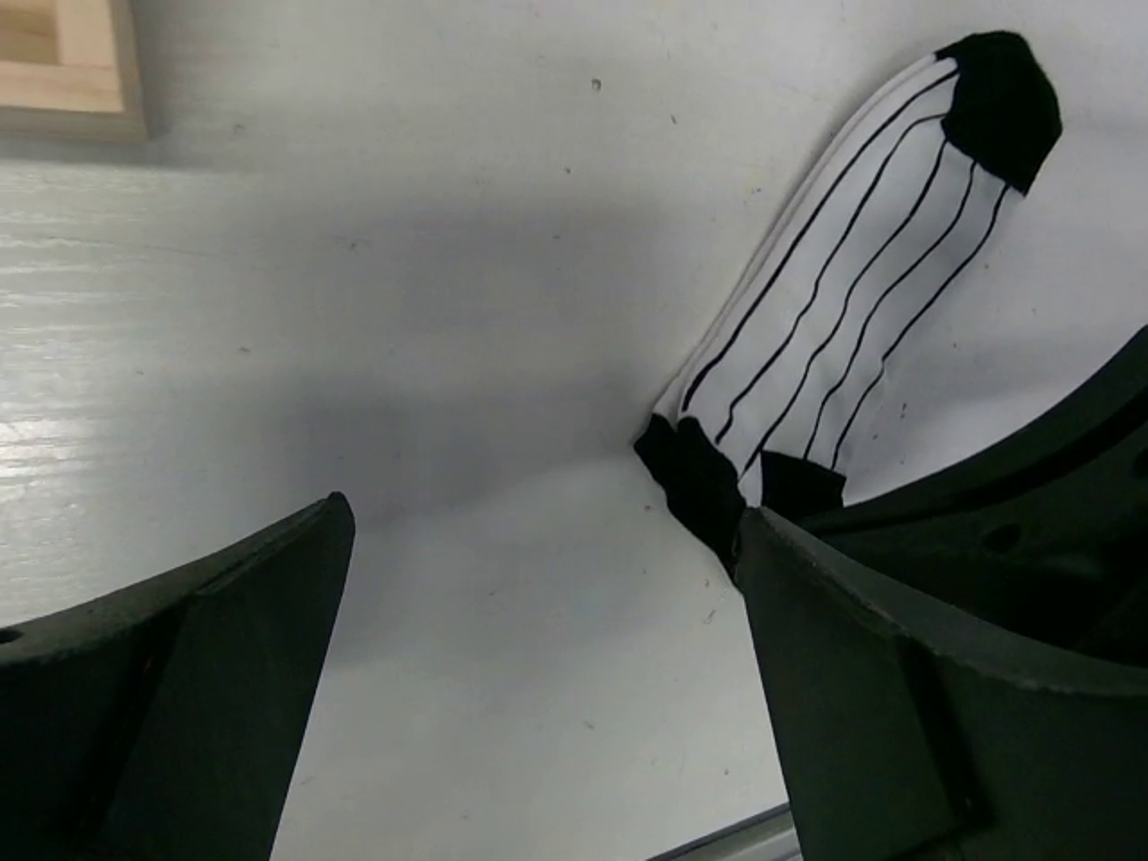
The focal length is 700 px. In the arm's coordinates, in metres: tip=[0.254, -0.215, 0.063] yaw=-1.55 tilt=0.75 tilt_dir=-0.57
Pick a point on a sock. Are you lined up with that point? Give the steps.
Sock: pixel (922, 178)
Going straight down, the gripper lands at: (461, 450)
Offset right in the image ≈ 0.166 m
Offset up in the image ≈ 0.078 m
Image right, in the arm's axes = (cos(yaw), sin(yaw)) = (cos(-1.55), sin(-1.55)) = (0.021, -1.000)
Image up, in the arm's axes = (-sin(yaw), cos(yaw)) = (1.000, 0.021)
Move = offset right × image right + offset up × image up = 0.166 × (0.021, -1.000) + 0.078 × (1.000, 0.021) = (0.081, -0.164) m
Target = tip + move = (0.254, -0.215) + (0.081, -0.164) = (0.335, -0.379) m
Distance to move = √(0.081² + (-0.164)²) = 0.183 m
Lined up (within 0.02 m)? 0.183 ≥ 0.02, so no
